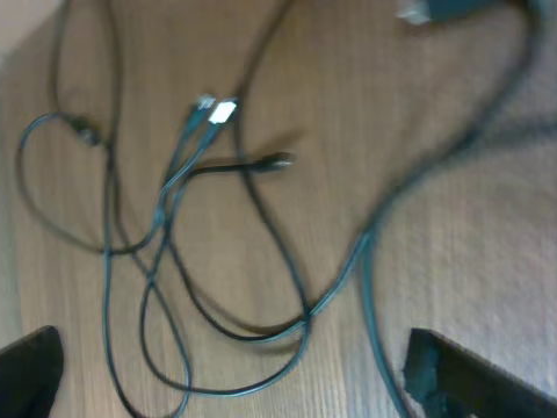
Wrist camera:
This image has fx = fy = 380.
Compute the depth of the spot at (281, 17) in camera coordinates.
In camera coordinates, the spot at (281, 17) has a depth of 0.19 metres.
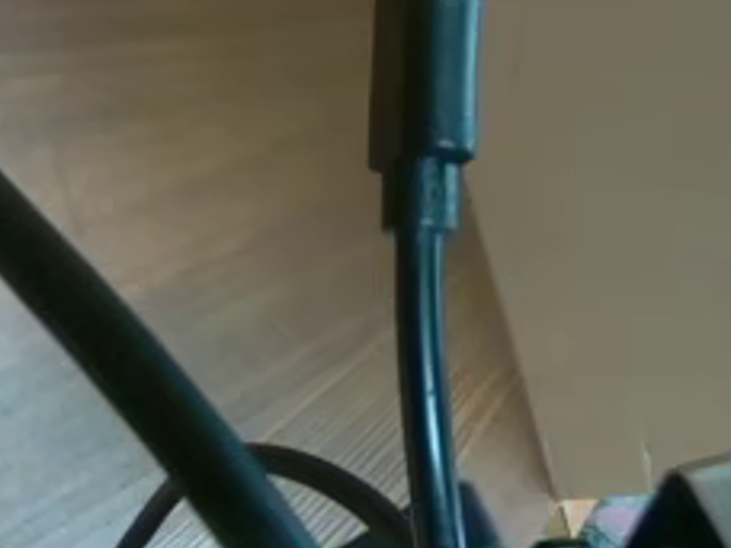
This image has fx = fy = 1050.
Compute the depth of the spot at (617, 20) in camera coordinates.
In camera coordinates, the spot at (617, 20) has a depth of 0.88 metres.
